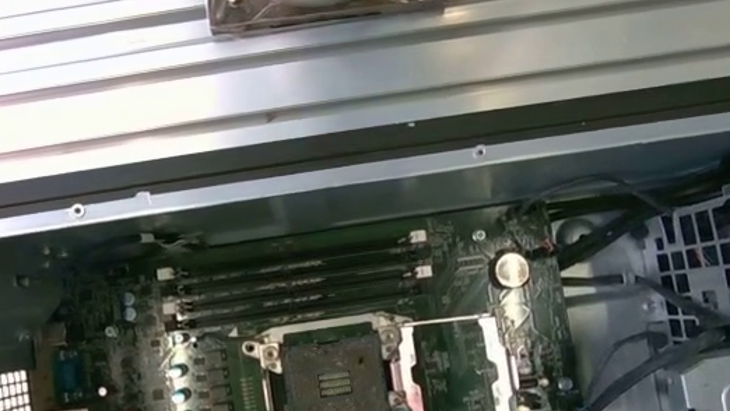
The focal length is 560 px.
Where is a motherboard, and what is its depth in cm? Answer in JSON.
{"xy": [111, 393], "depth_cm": 33.0}
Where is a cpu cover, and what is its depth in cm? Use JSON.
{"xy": [459, 369], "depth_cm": 32.8}
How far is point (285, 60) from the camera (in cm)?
37.1
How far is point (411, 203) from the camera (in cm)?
30.2
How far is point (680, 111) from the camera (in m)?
0.186
